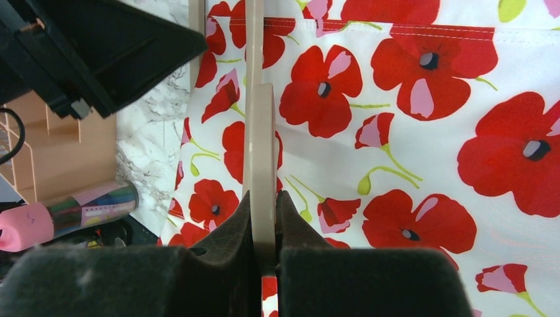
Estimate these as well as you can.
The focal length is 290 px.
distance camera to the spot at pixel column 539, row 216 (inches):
6
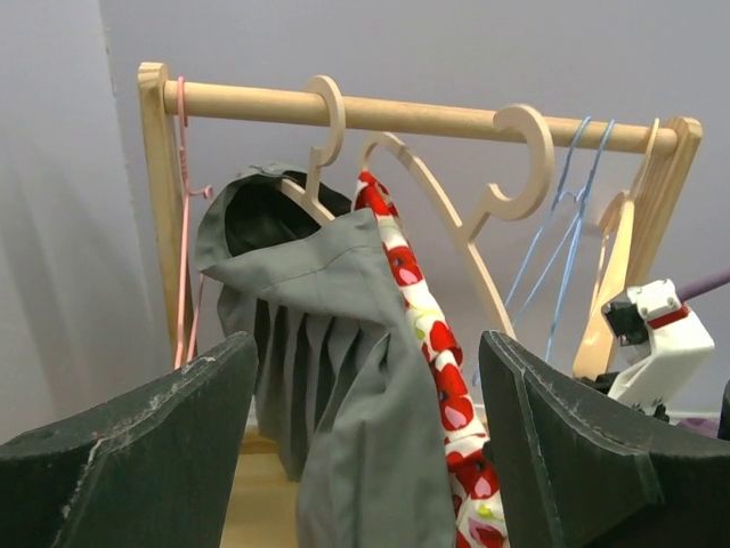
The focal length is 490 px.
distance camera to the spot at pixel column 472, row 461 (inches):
15
